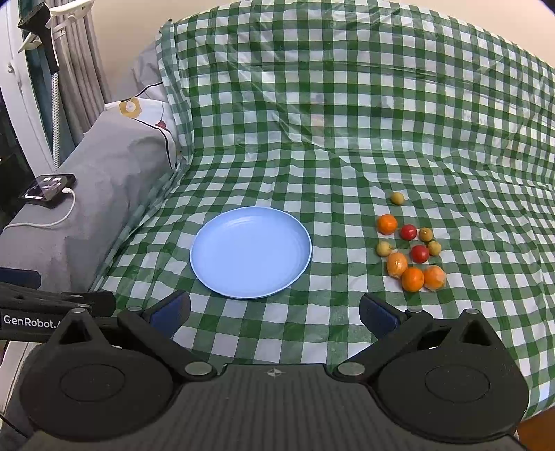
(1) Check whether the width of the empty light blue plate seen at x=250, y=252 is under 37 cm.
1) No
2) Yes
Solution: 2
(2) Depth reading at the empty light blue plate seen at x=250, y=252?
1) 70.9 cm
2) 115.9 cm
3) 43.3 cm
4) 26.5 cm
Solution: 3
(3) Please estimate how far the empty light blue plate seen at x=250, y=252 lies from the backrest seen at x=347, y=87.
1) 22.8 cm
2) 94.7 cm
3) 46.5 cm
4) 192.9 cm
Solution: 3
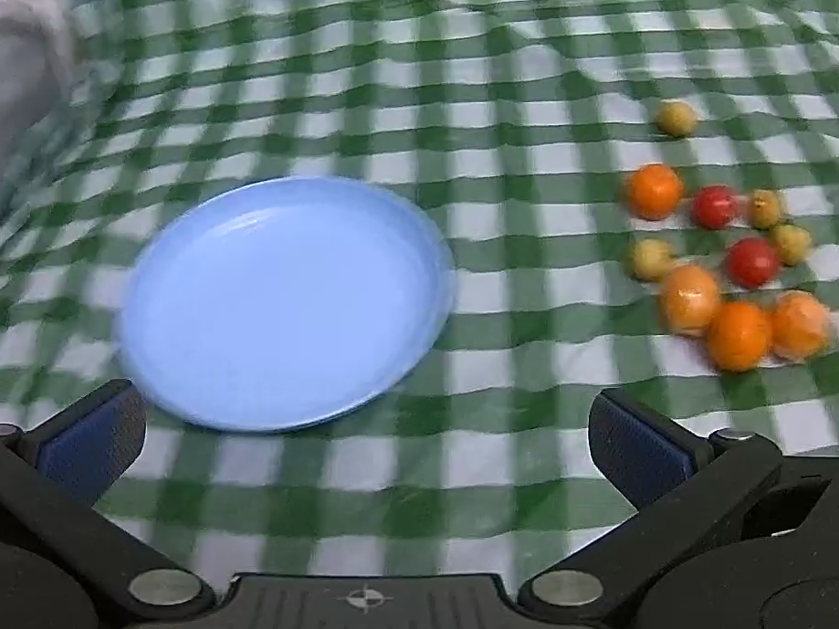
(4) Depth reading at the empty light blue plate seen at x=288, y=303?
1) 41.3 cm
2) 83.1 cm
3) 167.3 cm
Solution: 1
